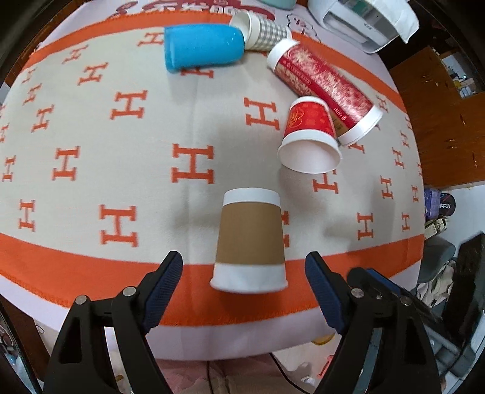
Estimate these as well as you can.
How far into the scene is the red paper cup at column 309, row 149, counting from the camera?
19.0 cm
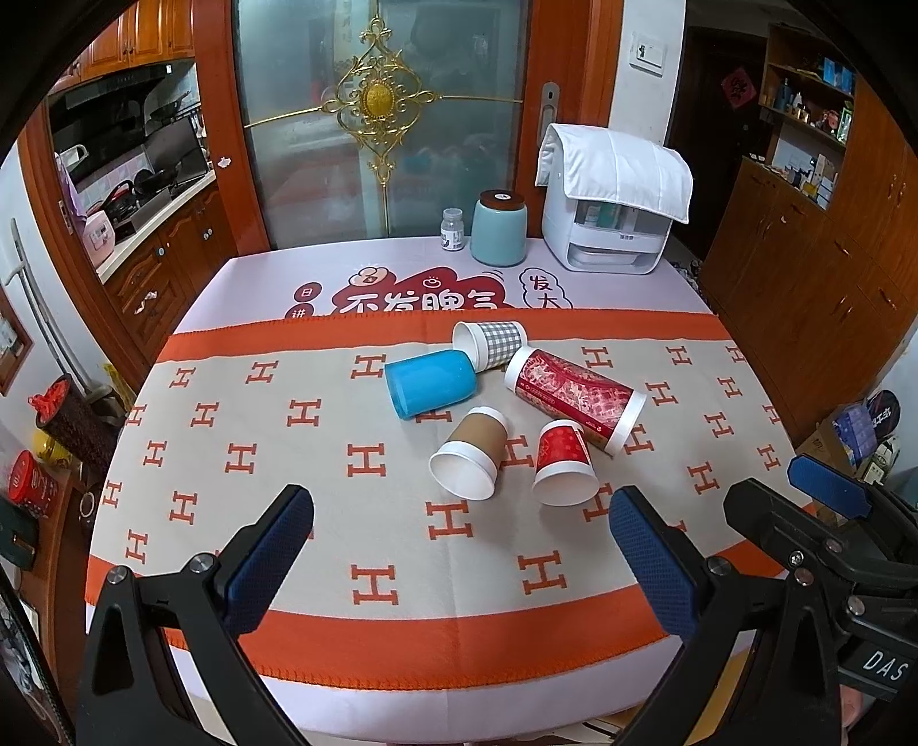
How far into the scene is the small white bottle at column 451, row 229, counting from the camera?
69.7 cm
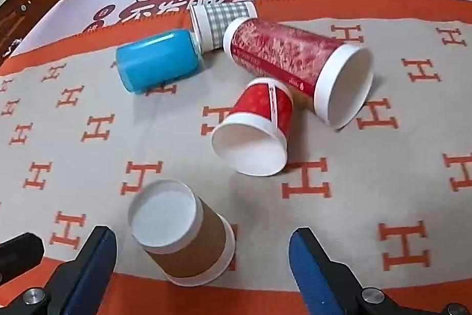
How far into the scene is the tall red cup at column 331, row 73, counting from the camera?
26.0 cm
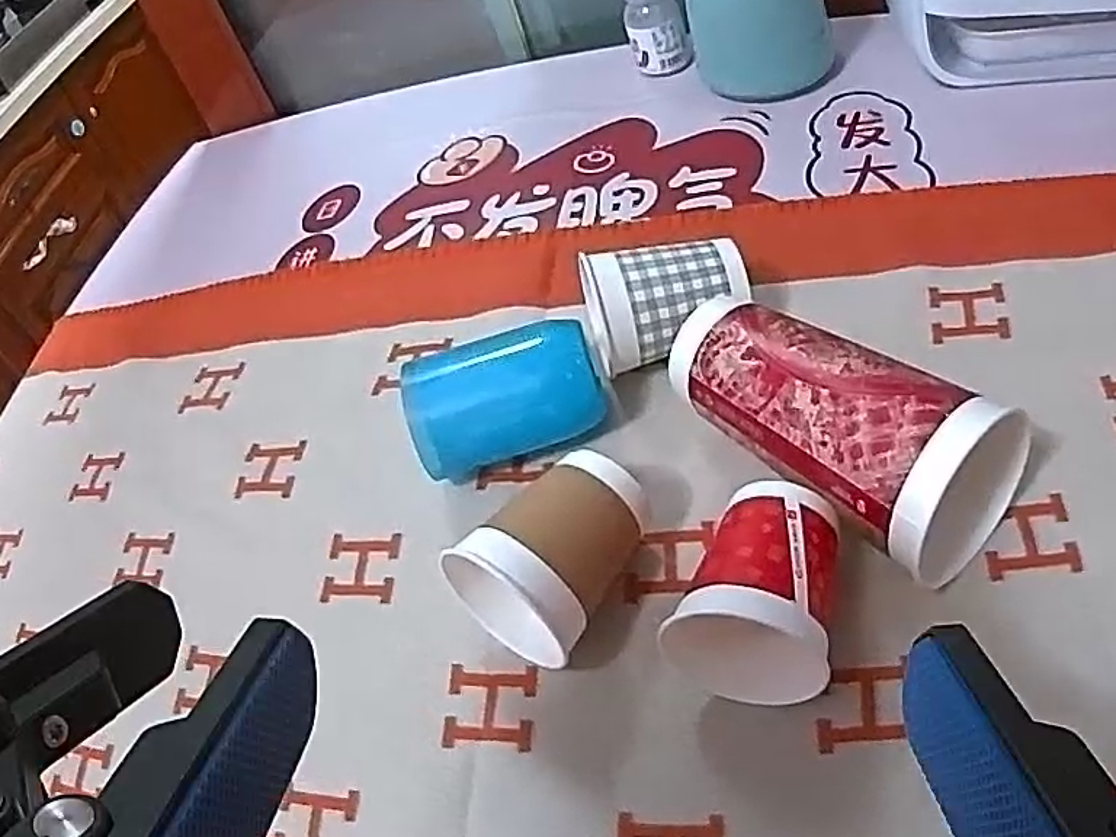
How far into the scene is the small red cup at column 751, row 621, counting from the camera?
33.9 cm
